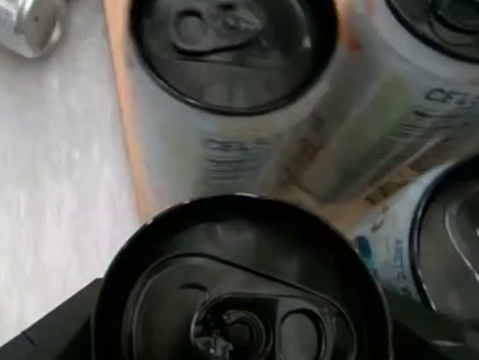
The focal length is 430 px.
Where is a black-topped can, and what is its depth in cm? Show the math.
Pixel: (232, 52)
Edge pixels: (132, 102), (319, 102)
Apparent size = 319 - 132 = 187 px
True size ≈ 5.0 cm
Depth = focal length · true size / apparent size = 430 · 5.0 / 187 = 11.5 cm
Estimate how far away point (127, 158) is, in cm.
31.1
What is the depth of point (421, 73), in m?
0.119
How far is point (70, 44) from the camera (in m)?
0.333
